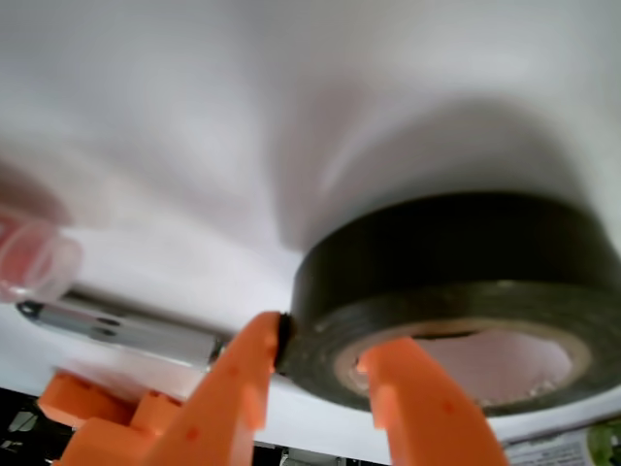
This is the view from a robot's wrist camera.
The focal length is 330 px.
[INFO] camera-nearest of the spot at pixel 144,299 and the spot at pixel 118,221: the spot at pixel 118,221
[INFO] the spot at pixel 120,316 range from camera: 4.0in
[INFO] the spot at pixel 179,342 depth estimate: 4.0in
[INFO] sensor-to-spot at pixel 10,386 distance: 9.5in
